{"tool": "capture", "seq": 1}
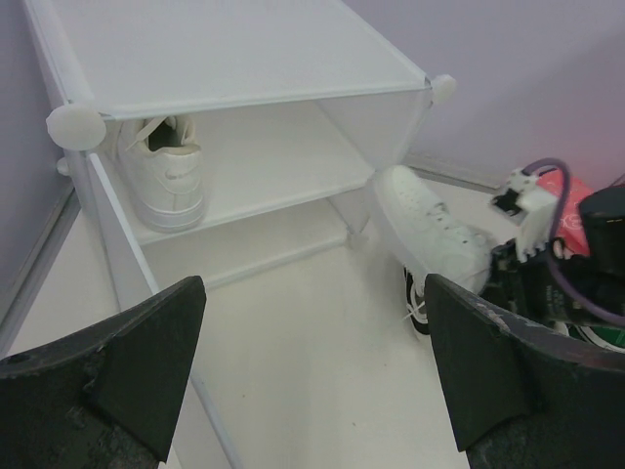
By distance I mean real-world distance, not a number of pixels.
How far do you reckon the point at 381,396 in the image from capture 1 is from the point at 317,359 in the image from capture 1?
10.6 cm
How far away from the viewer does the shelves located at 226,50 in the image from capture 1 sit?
39.3 cm
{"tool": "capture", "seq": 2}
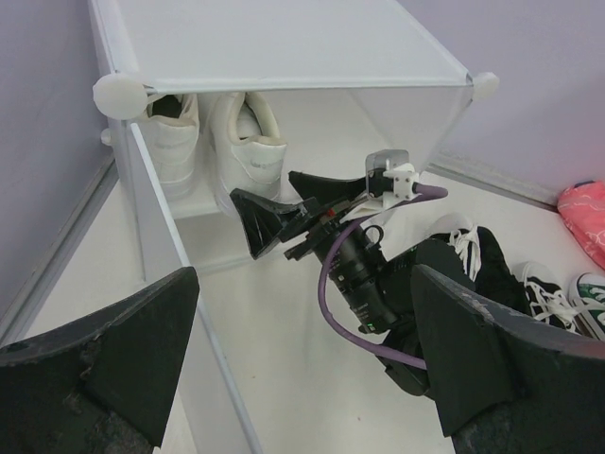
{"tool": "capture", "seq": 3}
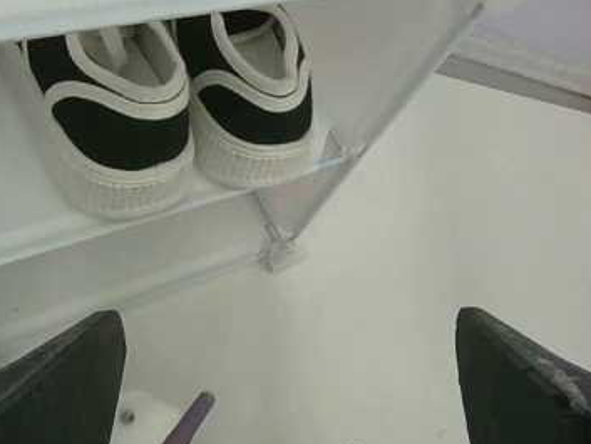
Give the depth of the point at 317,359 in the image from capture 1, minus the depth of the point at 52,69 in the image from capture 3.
24.3 cm
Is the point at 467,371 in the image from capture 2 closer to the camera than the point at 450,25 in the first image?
yes
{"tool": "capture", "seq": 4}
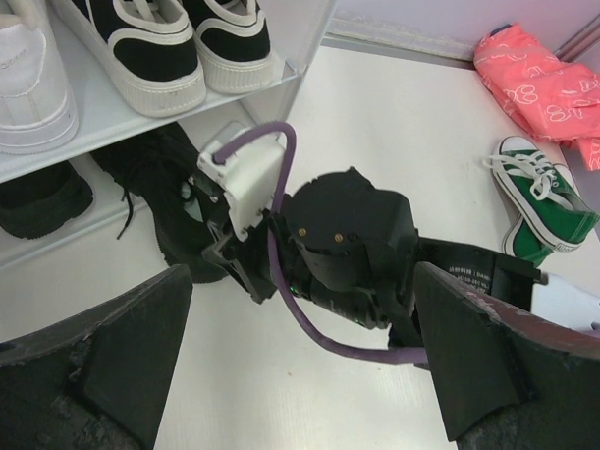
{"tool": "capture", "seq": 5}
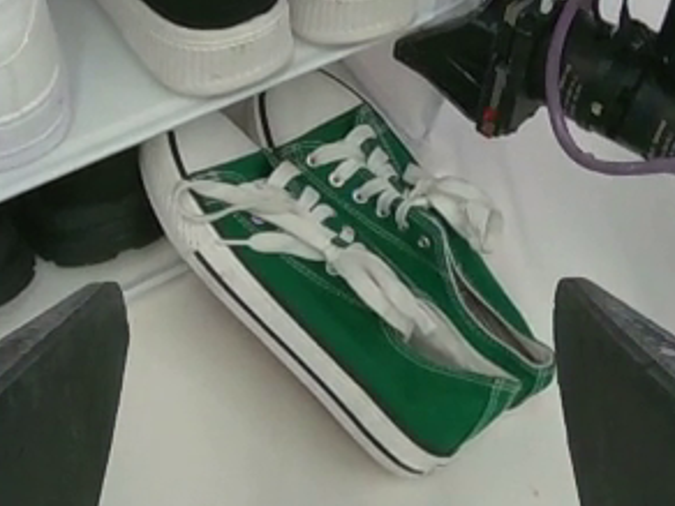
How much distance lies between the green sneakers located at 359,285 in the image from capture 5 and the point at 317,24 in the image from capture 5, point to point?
13.8 cm
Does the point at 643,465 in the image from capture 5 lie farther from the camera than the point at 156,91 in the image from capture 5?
no
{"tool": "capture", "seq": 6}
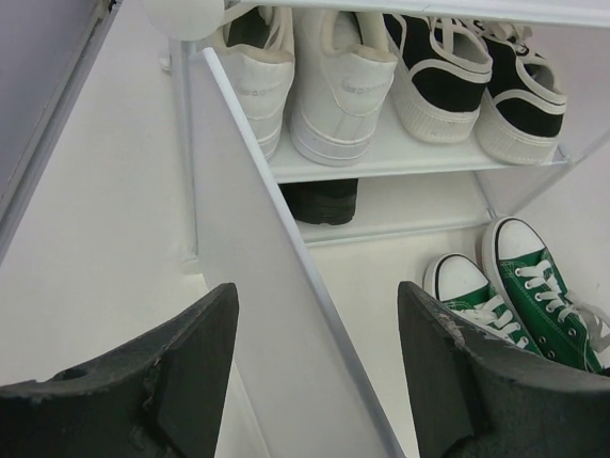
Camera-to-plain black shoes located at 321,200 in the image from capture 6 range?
46.7 cm
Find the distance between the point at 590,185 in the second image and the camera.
84.6 cm
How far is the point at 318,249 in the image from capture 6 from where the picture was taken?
50.8 cm
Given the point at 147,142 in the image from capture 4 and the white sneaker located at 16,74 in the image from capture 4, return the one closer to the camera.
the white sneaker located at 16,74 in the image from capture 4
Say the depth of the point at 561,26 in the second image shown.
61.0 cm
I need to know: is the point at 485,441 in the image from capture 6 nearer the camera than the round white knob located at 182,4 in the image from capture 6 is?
yes
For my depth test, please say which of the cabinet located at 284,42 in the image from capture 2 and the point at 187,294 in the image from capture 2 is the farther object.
the cabinet located at 284,42 in the image from capture 2
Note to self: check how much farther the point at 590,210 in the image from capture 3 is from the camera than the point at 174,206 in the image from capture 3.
37.9 cm
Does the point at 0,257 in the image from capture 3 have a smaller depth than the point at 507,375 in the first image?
no
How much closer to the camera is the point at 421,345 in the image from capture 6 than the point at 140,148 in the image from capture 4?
29.4 cm
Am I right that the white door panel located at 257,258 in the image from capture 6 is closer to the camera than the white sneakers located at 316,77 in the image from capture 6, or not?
yes
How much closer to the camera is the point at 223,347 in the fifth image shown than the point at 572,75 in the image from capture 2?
12.3 cm
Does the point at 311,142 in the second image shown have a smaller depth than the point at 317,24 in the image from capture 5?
no
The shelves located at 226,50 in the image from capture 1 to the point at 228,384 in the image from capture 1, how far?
40.3 cm
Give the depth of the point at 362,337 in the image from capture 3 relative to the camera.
55.5 cm
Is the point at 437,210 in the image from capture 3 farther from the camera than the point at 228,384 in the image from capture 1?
yes
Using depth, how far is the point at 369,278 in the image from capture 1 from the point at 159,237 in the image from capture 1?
36.7 cm
